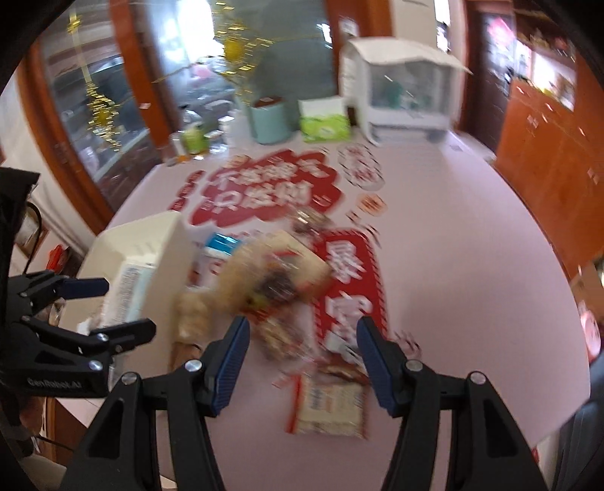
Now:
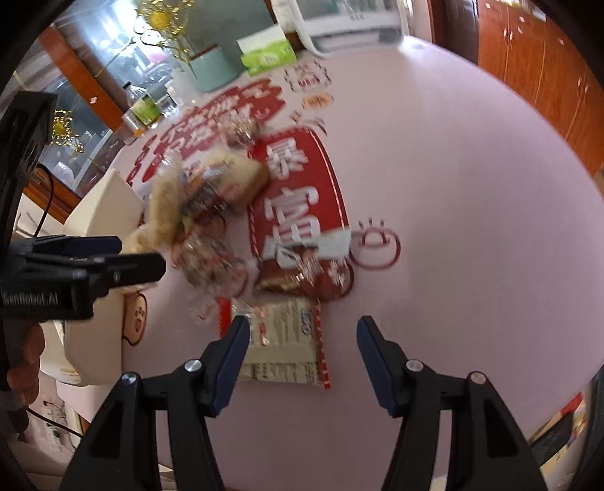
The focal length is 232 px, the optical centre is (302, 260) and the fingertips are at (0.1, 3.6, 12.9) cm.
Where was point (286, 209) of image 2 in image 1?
[344, 311]
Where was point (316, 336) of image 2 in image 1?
[362, 408]
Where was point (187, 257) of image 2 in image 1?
[268, 338]
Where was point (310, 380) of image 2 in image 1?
[354, 433]
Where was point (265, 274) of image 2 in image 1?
[331, 362]
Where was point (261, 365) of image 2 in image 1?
[322, 423]
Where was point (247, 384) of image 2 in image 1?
[309, 435]
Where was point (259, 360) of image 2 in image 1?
[321, 420]
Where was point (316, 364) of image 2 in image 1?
[360, 425]
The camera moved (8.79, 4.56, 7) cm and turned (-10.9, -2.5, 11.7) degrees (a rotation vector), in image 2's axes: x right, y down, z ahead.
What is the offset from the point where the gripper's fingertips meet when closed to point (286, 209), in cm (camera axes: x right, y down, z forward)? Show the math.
In image 1: (344, 311)
Lens distortion: small
Corrected for the turn = (344, 311) rotated by (10.9, 2.5, -11.7) degrees = (359, 256)
Parallax in x = 359 - 286 = 73 px
Pixels from centre = 359 - 302 = 57 px
Depth = (focal length * move right - pixels from centre * move ahead) / parallax = (232 * 8.79 - 57 * 7) / 73 = (2039.28 - 399) / 73 = 1640.28 / 73 = 22.5 cm
Right of the camera = (x - centre x) * depth / focal length = (286 - 302) * 22.5 / 232 = -1.6 cm
Down from the camera = (y - centre y) * depth / focal length = (209 - 260) * 22.5 / 232 = -4.9 cm
From the fingertips = (right, down, depth) - fingertips = (-1.6, -4.9, 22.5) - (0.1, 3.6, 12.9) = (-1.7, -8.5, 9.6) cm
Would closing now pinch that exact spot? no
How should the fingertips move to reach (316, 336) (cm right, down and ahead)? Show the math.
In image 1: (362, 408)
Lens distortion: too large to triangulate
Depth: about 14.6 cm
Right of the camera: about 0.9 cm
Down from the camera: about 5.0 cm
From the fingertips = (right, down, depth) - fingertips = (0.9, 5.0, 14.6) - (0.1, 3.6, 12.9) = (0.8, 1.4, 1.7) cm
Would closing now pinch that exact spot? maybe
